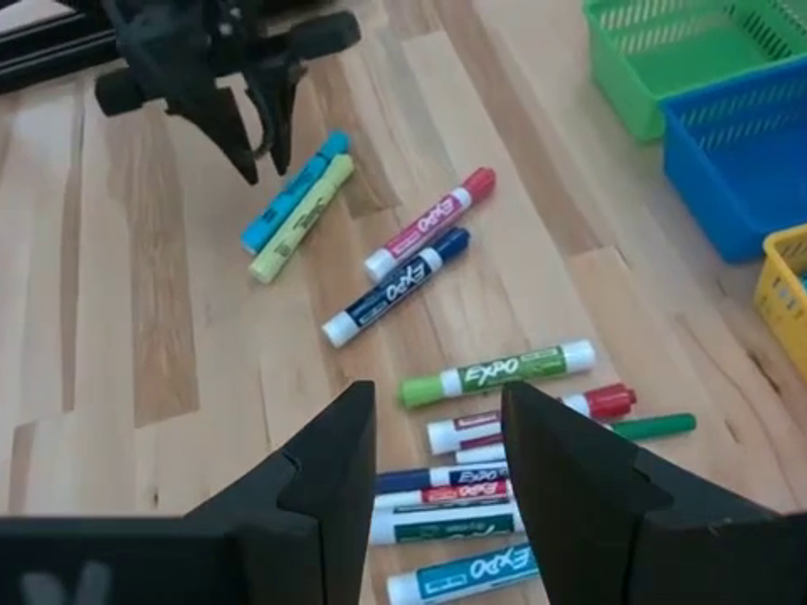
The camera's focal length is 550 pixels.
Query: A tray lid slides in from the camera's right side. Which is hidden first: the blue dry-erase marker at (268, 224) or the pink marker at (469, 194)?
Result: the pink marker
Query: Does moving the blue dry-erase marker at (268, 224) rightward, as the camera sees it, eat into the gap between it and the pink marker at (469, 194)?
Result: yes
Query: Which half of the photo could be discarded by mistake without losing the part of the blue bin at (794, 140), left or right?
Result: left
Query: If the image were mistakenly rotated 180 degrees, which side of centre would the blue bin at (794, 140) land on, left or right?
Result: left
